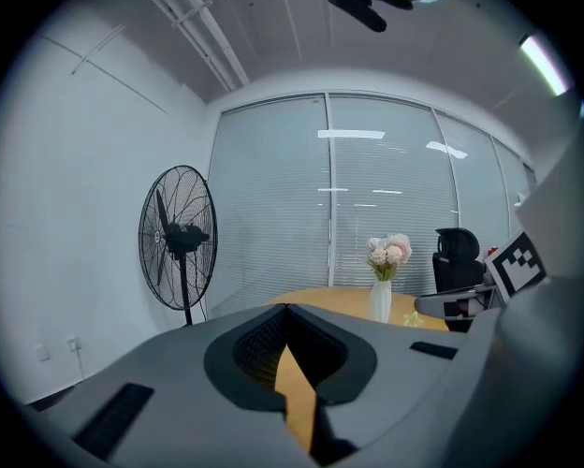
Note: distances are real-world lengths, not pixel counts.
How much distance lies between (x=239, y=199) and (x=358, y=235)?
975 mm

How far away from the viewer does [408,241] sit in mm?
333

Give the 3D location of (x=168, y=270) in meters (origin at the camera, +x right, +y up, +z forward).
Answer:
(-0.749, -0.227, 0.683)

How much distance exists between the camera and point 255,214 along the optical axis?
3.570ft

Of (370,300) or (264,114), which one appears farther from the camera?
(264,114)

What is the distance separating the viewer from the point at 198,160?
1.183 metres

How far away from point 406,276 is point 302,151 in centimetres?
125.7

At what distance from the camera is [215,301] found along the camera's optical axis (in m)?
1.144

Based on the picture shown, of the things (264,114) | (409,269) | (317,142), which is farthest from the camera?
(264,114)

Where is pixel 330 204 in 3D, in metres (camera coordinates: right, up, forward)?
(0.281, 0.213, 0.990)

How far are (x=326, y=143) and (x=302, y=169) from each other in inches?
11.78

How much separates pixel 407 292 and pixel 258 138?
1.761 m

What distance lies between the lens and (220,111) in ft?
3.866

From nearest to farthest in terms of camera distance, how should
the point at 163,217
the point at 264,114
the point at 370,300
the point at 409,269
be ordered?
the point at 370,300
the point at 163,217
the point at 409,269
the point at 264,114

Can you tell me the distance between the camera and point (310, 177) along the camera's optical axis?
40.19 inches

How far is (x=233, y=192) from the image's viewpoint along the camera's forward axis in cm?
112.8

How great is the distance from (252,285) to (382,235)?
3.492 feet

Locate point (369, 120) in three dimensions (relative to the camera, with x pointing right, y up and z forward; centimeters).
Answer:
(67.0, 98.1, 93.5)

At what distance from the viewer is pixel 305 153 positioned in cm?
103.1

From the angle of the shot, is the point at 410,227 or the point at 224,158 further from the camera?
the point at 224,158

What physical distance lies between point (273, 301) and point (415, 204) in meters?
1.195

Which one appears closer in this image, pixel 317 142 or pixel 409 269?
pixel 409 269

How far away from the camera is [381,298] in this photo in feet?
1.183
